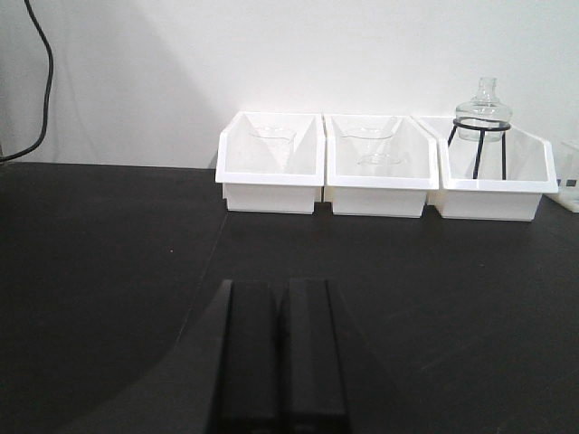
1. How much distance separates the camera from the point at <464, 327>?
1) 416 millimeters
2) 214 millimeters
1) 416 millimeters
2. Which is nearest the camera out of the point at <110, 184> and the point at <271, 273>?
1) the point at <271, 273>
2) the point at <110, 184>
1) the point at <271, 273>
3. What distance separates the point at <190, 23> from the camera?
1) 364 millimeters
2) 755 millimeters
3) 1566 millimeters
2) 755 millimeters
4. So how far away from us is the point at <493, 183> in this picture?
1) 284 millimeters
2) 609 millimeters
2) 609 millimeters
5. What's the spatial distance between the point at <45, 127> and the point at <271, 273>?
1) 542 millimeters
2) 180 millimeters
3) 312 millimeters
1) 542 millimeters
